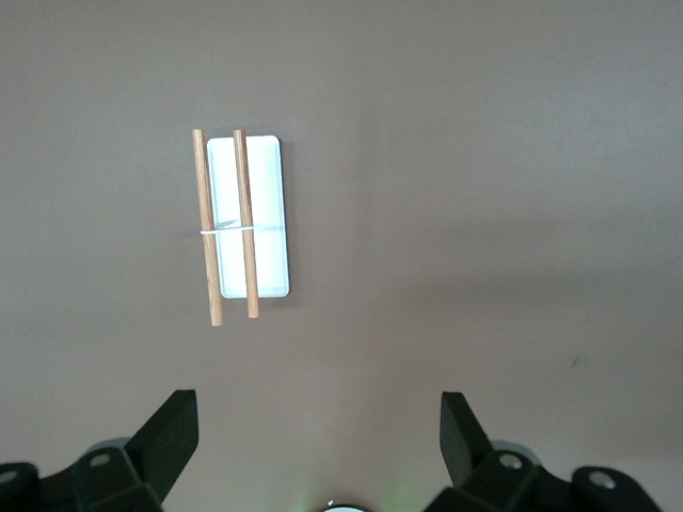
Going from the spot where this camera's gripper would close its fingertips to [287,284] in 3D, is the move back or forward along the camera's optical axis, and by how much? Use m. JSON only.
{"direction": "forward", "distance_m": 0.472}

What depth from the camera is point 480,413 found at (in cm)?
67.3

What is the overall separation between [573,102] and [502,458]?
61.8 centimetres

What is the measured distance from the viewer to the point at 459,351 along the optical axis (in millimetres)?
655

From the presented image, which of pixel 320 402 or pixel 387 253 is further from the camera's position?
pixel 320 402

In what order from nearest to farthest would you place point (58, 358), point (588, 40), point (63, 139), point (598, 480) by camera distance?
point (598, 480), point (588, 40), point (63, 139), point (58, 358)

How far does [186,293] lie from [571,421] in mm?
657

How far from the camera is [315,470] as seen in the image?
0.703 meters

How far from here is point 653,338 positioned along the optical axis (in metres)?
0.640

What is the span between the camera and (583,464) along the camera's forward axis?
68.3cm

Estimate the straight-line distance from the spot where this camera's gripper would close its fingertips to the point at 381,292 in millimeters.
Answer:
483

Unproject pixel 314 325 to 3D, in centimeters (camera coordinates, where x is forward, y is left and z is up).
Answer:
(65.6, 4.8, -10.3)

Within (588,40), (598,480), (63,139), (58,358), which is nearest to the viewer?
(598,480)

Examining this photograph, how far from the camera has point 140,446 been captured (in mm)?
116

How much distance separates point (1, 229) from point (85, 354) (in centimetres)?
23.5

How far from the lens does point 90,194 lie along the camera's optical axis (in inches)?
24.86

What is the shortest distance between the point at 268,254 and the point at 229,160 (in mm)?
149

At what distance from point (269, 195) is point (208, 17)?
0.863 feet

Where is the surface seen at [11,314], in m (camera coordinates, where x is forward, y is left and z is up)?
(0.671, 0.546, -0.088)

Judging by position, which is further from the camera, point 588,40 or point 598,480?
point 588,40

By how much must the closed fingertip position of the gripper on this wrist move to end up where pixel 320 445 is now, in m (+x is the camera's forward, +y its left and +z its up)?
(0.530, 0.030, -0.249)

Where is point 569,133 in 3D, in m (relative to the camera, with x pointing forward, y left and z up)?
(0.590, -0.323, 0.182)

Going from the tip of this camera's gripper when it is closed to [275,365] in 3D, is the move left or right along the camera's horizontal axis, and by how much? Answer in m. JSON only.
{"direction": "left", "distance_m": 0.102}

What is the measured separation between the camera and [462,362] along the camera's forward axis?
0.659 metres

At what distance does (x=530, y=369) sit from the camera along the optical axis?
657mm

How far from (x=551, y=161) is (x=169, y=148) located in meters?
0.563

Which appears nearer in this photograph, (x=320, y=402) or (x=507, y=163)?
(x=507, y=163)
